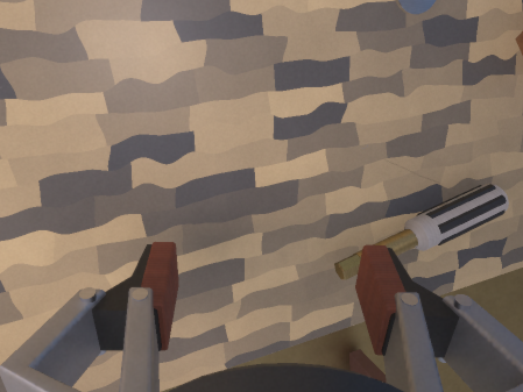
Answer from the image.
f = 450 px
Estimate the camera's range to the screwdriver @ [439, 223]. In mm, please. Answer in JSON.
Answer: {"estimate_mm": 204}
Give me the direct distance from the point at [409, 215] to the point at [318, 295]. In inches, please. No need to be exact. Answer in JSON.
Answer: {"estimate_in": 2}
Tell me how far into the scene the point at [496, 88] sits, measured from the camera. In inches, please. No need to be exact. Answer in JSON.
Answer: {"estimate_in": 8}
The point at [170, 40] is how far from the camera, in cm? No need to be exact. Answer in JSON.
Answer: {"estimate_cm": 15}
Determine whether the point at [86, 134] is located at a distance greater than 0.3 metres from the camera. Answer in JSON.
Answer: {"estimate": false}
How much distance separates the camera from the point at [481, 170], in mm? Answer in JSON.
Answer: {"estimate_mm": 225}
